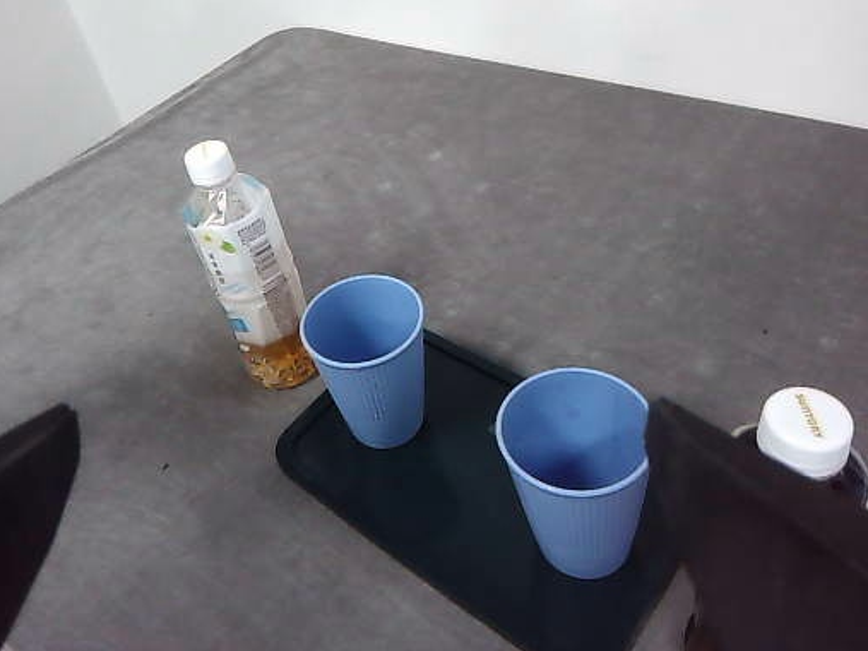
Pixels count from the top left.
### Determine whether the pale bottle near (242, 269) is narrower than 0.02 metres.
no

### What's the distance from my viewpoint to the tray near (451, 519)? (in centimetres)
~50.1 centimetres

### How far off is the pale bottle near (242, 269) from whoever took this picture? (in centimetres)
~53.7 centimetres

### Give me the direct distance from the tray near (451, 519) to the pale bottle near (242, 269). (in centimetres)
~21.7 centimetres

